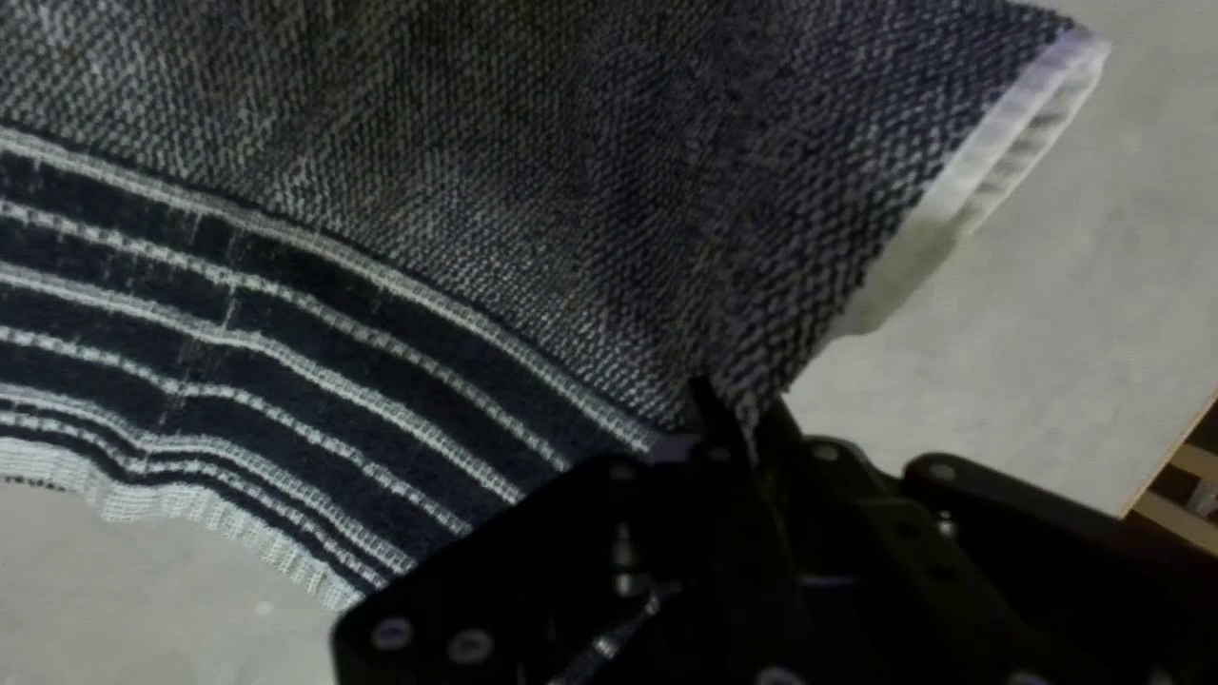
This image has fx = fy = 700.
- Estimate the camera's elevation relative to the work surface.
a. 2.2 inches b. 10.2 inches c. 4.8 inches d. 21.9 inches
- b
